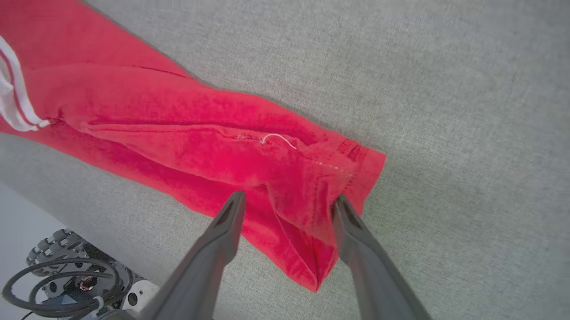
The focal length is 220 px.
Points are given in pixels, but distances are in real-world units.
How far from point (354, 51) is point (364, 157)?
83 mm

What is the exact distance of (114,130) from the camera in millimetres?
171

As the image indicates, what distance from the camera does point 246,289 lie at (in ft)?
0.609

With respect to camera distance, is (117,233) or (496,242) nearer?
(496,242)

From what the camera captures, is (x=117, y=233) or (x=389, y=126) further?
(x=117, y=233)

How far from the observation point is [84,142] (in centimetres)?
19.7

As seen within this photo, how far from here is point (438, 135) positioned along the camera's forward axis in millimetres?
152

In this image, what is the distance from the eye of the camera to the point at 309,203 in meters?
0.119

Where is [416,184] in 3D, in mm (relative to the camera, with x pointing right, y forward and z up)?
(94, 155, -5)

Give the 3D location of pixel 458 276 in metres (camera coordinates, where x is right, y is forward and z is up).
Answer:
(0.124, 0.152, -0.072)

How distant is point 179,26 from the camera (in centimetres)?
18.4

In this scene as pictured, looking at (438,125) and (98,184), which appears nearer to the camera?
(438,125)

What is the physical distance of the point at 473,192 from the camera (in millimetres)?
149

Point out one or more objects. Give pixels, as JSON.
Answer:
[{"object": "loose white thread", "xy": [292, 146]}]

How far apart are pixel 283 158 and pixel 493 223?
15.4 cm

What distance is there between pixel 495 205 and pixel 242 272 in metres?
0.195

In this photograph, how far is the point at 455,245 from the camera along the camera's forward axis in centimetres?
15.2

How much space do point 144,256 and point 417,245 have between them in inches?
9.29
